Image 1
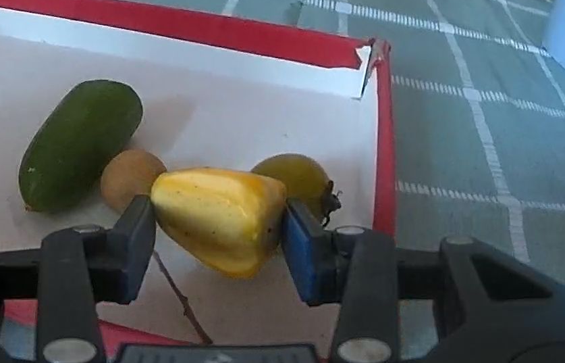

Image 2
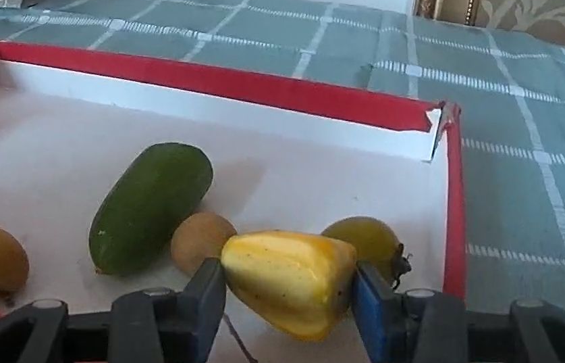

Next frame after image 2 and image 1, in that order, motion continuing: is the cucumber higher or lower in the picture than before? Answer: higher
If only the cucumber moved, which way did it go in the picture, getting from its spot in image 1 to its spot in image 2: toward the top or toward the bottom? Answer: toward the bottom
